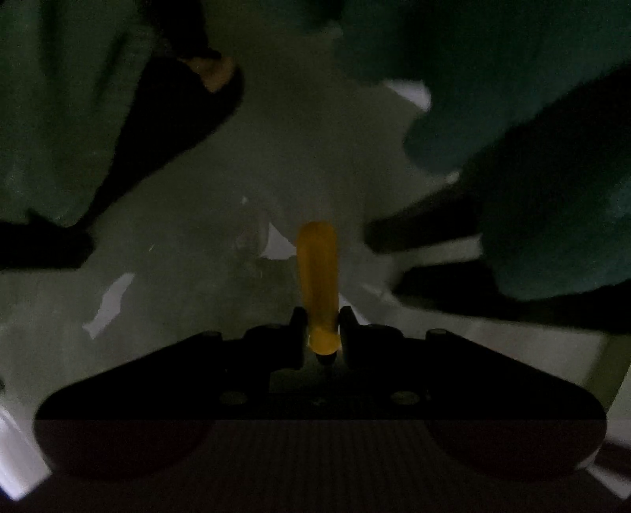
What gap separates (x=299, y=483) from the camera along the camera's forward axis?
34mm

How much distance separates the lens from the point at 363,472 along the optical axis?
0.118 ft

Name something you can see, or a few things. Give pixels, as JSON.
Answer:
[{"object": "dark slipper", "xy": [189, 98]}, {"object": "pale floor", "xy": [276, 165]}, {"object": "yellow stick", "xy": [318, 276]}]

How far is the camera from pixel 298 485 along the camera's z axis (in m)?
0.03

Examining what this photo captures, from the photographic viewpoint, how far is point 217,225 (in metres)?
0.18

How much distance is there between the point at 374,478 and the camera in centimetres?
3.5

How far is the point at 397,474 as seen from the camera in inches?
1.39

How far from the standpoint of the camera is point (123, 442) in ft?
0.11

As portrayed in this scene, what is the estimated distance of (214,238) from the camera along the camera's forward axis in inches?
7.15
